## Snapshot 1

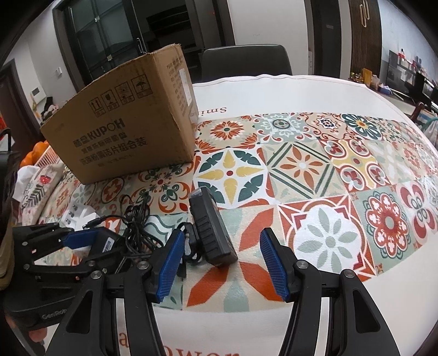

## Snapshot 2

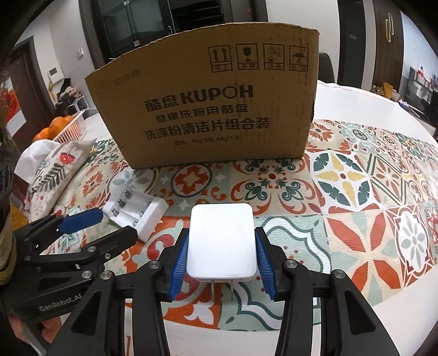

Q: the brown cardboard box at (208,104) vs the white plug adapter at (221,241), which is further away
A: The brown cardboard box.
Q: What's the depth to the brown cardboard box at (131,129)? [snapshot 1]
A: Around 16.7 centimeters.
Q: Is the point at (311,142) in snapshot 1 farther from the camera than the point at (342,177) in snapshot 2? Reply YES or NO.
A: YES.
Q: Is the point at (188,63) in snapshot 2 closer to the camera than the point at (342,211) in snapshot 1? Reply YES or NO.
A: YES.
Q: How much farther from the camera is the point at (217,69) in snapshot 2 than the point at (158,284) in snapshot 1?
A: 4.5 centimeters.
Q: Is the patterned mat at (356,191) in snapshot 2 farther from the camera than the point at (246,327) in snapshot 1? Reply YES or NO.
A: YES.
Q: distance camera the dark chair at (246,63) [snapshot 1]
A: Around 54.5 centimeters.
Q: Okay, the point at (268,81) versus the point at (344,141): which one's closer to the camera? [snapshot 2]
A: The point at (268,81).
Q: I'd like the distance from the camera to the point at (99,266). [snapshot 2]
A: Around 7.9 centimeters.
